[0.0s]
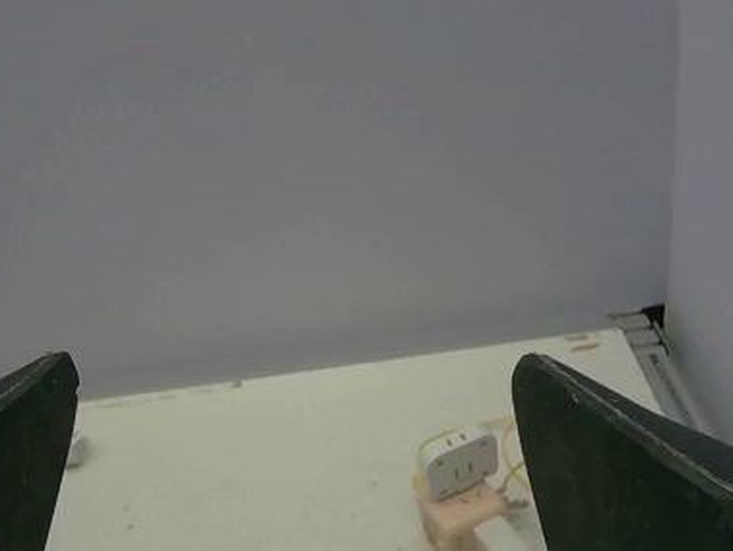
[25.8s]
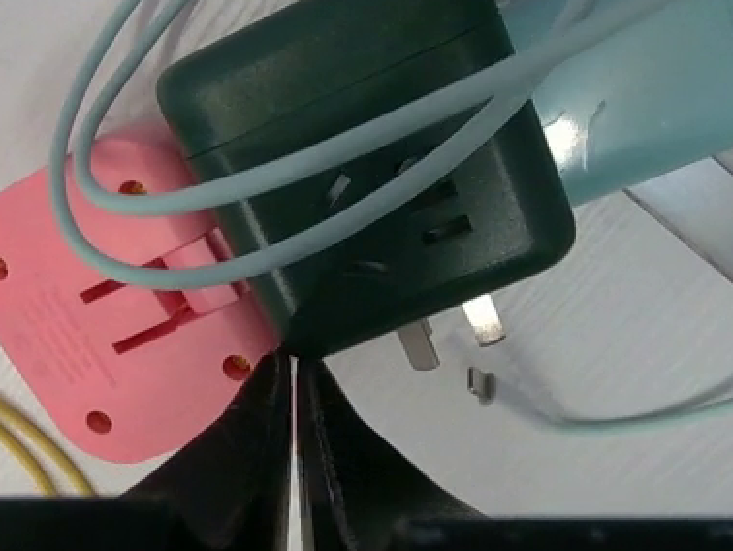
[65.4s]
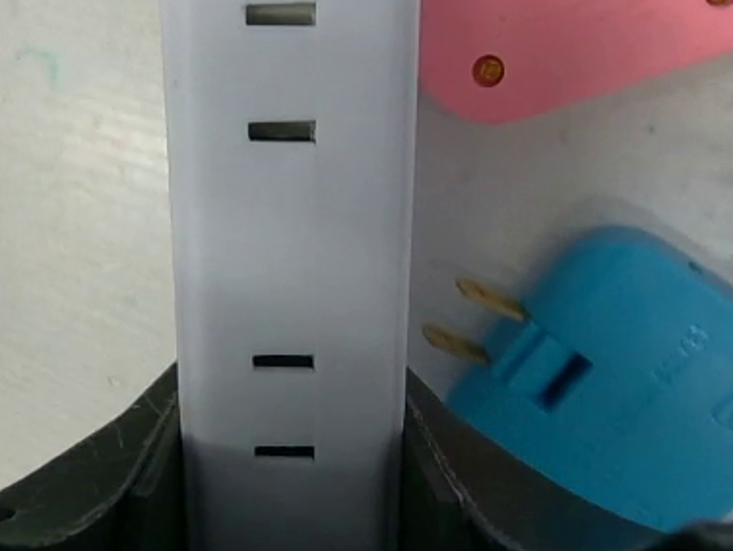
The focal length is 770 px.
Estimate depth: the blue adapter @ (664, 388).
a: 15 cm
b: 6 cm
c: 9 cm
a
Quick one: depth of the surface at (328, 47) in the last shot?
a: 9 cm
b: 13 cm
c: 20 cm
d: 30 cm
a
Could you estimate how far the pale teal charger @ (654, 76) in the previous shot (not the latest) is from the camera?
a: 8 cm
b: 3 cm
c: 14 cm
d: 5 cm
c
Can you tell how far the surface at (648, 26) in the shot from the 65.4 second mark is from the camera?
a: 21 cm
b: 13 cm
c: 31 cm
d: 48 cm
b
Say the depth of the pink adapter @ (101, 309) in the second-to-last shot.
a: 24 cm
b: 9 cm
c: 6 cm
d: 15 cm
d
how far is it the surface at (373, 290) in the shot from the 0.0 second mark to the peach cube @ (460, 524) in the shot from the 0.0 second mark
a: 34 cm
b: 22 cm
a
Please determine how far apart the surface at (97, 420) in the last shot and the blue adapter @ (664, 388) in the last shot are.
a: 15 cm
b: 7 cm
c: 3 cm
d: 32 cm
a
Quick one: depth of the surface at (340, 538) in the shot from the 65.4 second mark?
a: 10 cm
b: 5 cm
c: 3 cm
a
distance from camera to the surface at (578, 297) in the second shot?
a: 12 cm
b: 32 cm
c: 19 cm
c
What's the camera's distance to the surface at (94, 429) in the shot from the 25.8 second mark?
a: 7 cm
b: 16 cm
b
